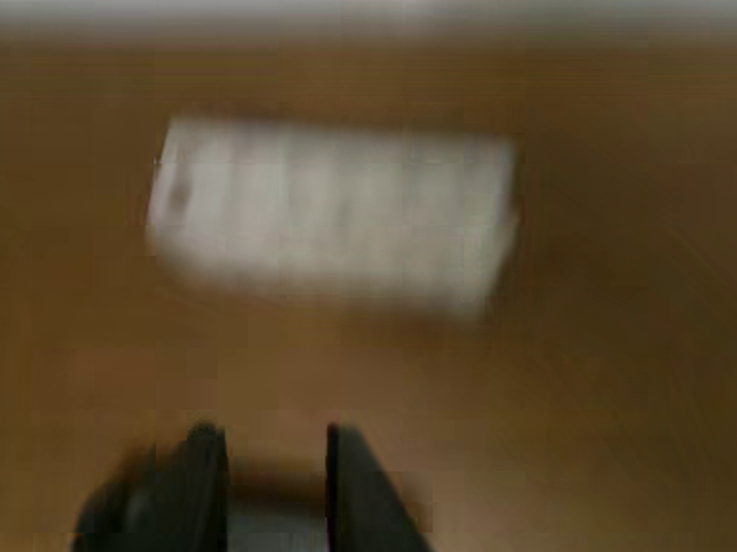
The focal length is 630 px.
[request] Guess how far the spot at <539, 50> is from the lens. Give it in inches.
[reply] 15.8
[request] In the actual world, the spot at <326, 8> is how far from the spot at <520, 308>? Give it in inches.
[reply] 9.3
[request] Which is closer to the camera if you compare the spot at <520, 308> and the spot at <326, 8>?
[reply] spot at <520, 308>
[request] Tell me the distance between the spot at <518, 12> and the spot at <539, 50>. Give it in inches.
[reply] 1.2
[request] Guess how far the spot at <412, 254> is from the lens. Give it in inches.
[reply] 14.9
[request] At what distance from the camera does the spot at <732, 149> appear? Give it in inches.
[reply] 14.8
